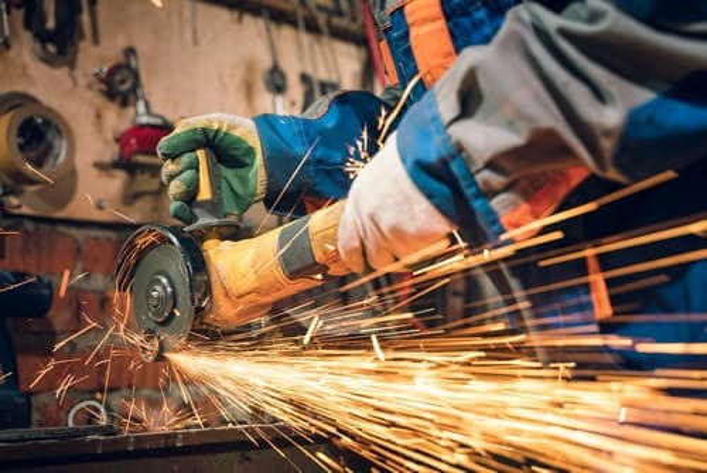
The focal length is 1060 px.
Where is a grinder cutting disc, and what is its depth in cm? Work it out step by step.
Pixel: (163, 285)
Opposite edges: (159, 225), (166, 350)
Apparent size = sqrt((166 - 159)**2 + (350 - 225)**2) = 125 px
Actual size ~ 13.1 cm
Distance = focal length * actual size / apparent size = 1060 * 13.1 / 125 = 111.1 cm
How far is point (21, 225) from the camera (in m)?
1.47
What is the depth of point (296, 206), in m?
1.27
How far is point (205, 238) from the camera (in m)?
1.14
